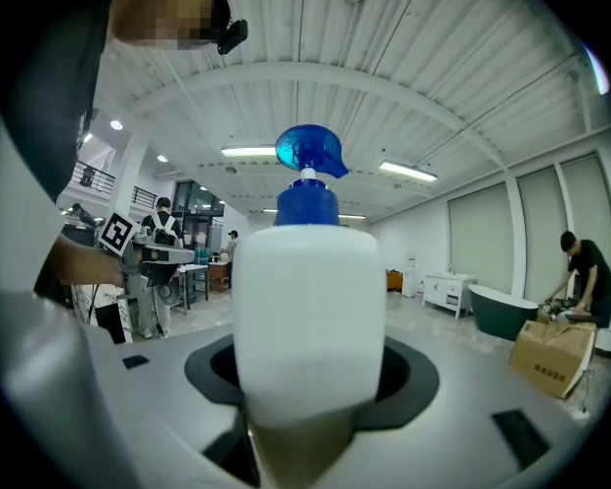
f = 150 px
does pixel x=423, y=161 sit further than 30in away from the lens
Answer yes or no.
yes
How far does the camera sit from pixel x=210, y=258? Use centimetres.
611.5cm
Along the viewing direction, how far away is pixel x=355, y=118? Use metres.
1.535m
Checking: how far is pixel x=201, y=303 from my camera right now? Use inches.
106.5in
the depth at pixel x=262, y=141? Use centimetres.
206.9cm
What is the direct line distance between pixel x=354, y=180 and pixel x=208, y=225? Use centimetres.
718.0cm
